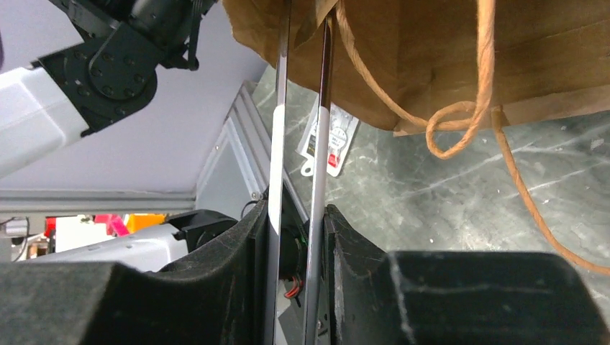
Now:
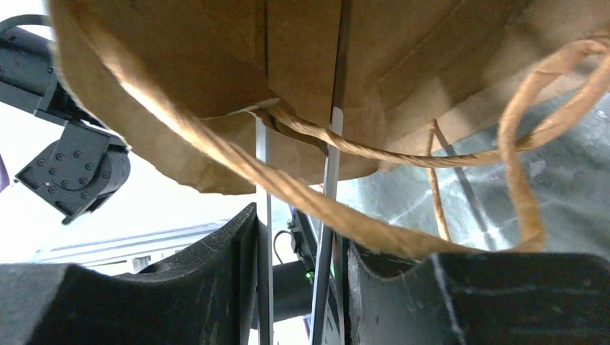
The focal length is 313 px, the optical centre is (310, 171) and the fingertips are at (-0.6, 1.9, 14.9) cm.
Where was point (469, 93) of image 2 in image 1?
[551, 92]
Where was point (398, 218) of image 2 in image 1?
[443, 181]
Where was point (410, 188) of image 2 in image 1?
[465, 158]
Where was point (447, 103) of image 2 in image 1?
[521, 95]
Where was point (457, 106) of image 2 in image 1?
[534, 98]
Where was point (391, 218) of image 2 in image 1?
[434, 181]
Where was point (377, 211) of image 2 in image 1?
[414, 177]
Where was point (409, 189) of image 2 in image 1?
[464, 158]
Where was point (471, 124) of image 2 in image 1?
[541, 113]
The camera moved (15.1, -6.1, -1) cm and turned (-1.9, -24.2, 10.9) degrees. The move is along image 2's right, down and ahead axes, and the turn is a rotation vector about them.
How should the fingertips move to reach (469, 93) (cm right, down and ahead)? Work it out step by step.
In image 1: (551, 92)
Lens distortion: small
With the camera's turn undone = (551, 92) rotated by (1.9, 24.2, -10.9) degrees = (857, -67)
Parallax in x = 857 - 469 = 388 px
Pixels from centre = 857 - 310 = 547 px
Depth = (focal length * move right - pixels from centre * move ahead) / parallax = (313 * 15.1 - 547 * (-1)) / 388 = (4726.3 - (-547)) / 388 = 5273.3 / 388 = 13.6 cm
Right of the camera = (x - centre x) * depth / focal length = (469 - 310) * 13.6 / 313 = 6.9 cm
Down from the camera = (y - centre y) * depth / focal length = (93 - 171) * 13.6 / 313 = -3.4 cm
Offset = (right, down, depth) - fingertips = (6.9, -3.4, 13.6) - (-0.6, 1.9, 14.9) = (7.5, -5.3, -1.3) cm
Between the fingers? no
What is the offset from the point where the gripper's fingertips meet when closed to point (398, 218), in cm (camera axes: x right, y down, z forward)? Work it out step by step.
In image 1: (443, 181)
Lens distortion: small
With the camera's turn undone = (443, 181) rotated by (1.9, 24.2, -10.9) degrees = (646, 122)
Parallax in x = 646 - 398 = 248 px
Pixels from centre = 646 - 310 = 336 px
Depth = (focal length * move right - pixels from centre * move ahead) / parallax = (313 * 15.1 - 336 * (-1)) / 248 = (4726.3 - (-336)) / 248 = 5062.3 / 248 = 20.4 cm
Right of the camera = (x - centre x) * depth / focal length = (398 - 310) * 20.4 / 313 = 5.7 cm
Down from the camera = (y - centre y) * depth / focal length = (218 - 171) * 20.4 / 313 = 3.1 cm
Offset = (right, down, depth) - fingertips = (5.7, 3.1, 20.4) - (-0.6, 1.9, 14.9) = (6.3, 1.2, 5.5) cm
Between the fingers? no
